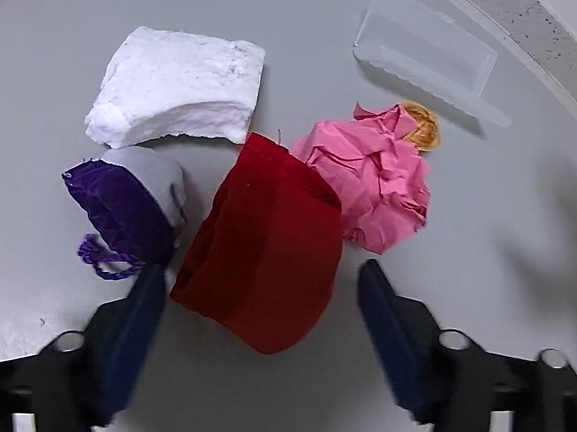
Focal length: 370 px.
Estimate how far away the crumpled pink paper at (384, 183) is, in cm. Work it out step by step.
Real size ≈ 5.5 cm
Edge pixels: (344, 120), (415, 233)
Size in the image = √((415 − 344)² + (233 − 120)²) = 133 px
Distance from the camera = focal length × real size / size in the image = 370 × 5.5 / 133 = 15.3 cm
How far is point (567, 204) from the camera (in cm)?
24.9
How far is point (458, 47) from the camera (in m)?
0.25
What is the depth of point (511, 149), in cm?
24.4
